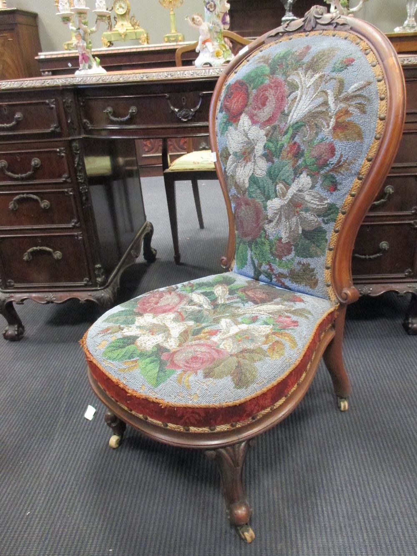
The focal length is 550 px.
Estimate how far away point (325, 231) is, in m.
1.150
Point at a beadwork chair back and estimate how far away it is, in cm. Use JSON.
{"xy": [306, 148], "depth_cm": 113.0}
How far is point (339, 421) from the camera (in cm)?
138.6
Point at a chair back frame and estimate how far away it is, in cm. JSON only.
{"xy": [380, 154], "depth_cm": 103.8}
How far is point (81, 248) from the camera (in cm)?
165.9
